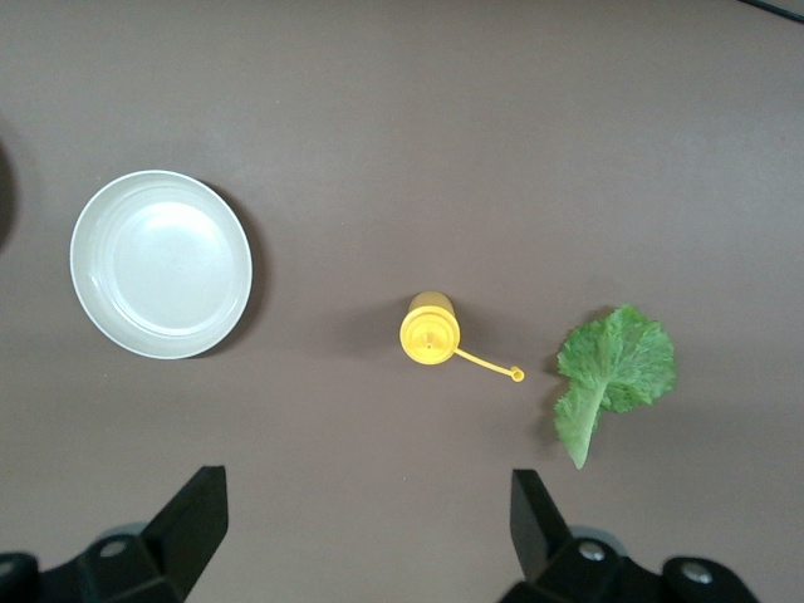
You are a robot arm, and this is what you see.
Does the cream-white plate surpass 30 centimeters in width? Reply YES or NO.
NO
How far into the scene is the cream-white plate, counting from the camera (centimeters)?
52.6 centimeters
